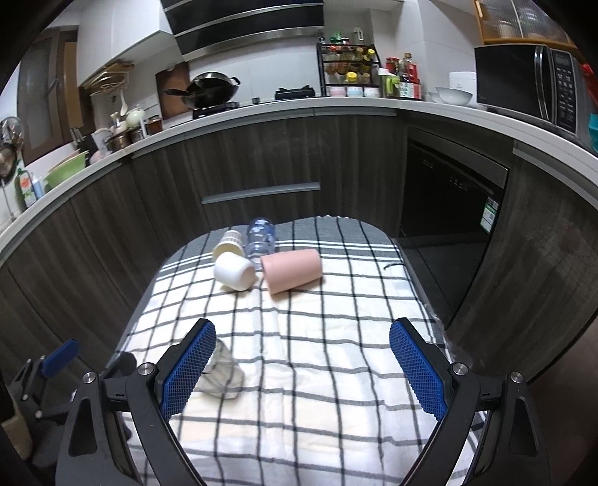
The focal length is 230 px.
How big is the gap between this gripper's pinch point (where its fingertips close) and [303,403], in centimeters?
21.0

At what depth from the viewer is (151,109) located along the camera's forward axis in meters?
1.16

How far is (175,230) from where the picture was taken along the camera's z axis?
116.7cm

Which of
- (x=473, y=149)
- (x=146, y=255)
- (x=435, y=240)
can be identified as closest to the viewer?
(x=473, y=149)

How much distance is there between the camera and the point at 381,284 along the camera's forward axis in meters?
0.43

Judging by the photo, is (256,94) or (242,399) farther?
(256,94)

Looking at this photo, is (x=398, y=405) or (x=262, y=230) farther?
(x=262, y=230)

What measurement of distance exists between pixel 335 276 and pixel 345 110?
0.75m

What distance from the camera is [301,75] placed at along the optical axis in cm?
113.2

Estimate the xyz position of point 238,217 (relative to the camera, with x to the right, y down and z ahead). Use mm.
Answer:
(-324, -197, 1128)

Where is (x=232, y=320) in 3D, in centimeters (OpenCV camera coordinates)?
(-12.7, 11.6, 39.6)

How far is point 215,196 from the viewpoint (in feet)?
3.46

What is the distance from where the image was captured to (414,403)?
0.747 ft

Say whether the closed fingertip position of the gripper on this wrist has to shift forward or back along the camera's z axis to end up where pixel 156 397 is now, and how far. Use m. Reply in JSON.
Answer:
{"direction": "back", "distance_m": 0.072}

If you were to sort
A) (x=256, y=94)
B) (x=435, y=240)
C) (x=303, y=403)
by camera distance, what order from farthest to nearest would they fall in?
(x=256, y=94) > (x=435, y=240) > (x=303, y=403)

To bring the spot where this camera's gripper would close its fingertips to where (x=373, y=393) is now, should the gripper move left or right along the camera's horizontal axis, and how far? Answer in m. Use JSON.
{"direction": "right", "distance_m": 0.093}

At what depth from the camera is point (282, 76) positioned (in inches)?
44.76

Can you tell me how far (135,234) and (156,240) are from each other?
0.631 feet

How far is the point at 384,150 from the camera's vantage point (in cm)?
91.6

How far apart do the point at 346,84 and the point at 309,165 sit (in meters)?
0.57

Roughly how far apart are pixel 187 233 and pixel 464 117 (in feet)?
4.39

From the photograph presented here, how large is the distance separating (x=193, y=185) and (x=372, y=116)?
0.90 metres

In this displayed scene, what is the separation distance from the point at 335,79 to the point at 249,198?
3.092 ft

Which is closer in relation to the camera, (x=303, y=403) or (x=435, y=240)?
(x=303, y=403)

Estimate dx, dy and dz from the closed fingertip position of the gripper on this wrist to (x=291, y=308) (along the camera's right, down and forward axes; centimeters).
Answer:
(-2.0, 5.7, 28.0)

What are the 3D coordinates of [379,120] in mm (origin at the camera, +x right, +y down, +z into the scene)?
(332, -587, 831)

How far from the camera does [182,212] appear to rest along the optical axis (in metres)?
1.10
